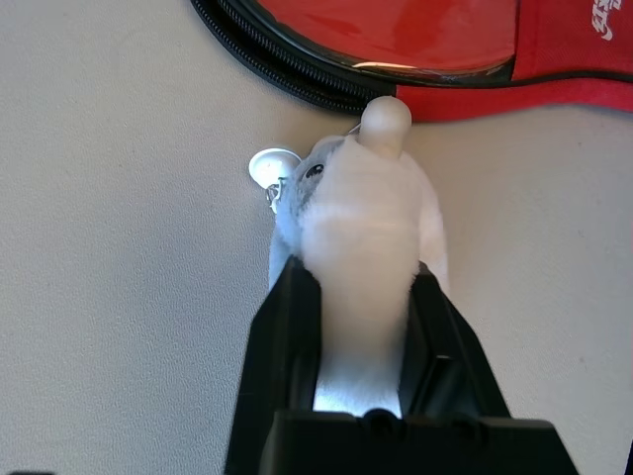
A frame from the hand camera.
How far is the small white disc at [272, 167] from the whitish-grey plush toy at [362, 218]?
Answer: 54 millimetres
In terms of distance to the camera, which is greater: the small white disc at [272, 167] or the whitish-grey plush toy at [362, 218]?
Answer: the small white disc
Could you tell me how far apart the point at [543, 73] and the point at [71, 223] really are?
Answer: 196 millimetres
Depth ordering question: the point at [15, 216] in front of the point at [502, 344] relative to the camera? (Y/N)
Answer: Y
Depth of the point at [543, 73] from the viewer?
Answer: 163 millimetres
How far off is the point at [605, 265] from whoever took this picture?
Answer: 170 millimetres
Distance of the point at [340, 306] from the lens?
Answer: 102 millimetres
How far from the point at [255, 15] is the point at [340, 306]?
Answer: 115 millimetres
